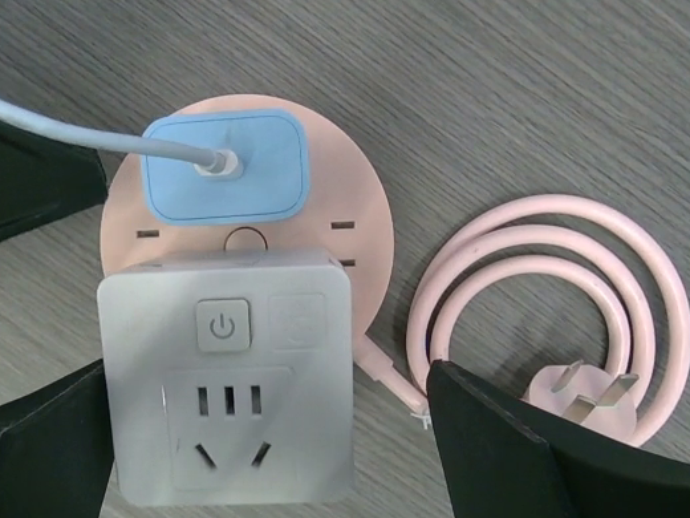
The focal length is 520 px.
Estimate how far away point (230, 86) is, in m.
0.195
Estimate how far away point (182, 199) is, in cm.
13.2
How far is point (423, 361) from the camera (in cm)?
19.9
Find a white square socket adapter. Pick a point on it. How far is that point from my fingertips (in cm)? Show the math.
Where the fingertips would meet: pixel (274, 373), depth ≈ 14.9 cm
White square socket adapter: pixel (227, 357), depth ≈ 12.0 cm
Ahead = object depth - fingertip depth = 12.0 - 14.9 = -2.9 cm
Right of the fingertips ≈ -1.0 cm
Down from the fingertips ≈ -0.7 cm
Total distance = √(ahead² + right² + down²) = √((-2.9)² + (-1.0)² + (-0.7)²) = 3.1 cm
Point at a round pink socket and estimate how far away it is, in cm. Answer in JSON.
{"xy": [345, 217], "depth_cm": 17.3}
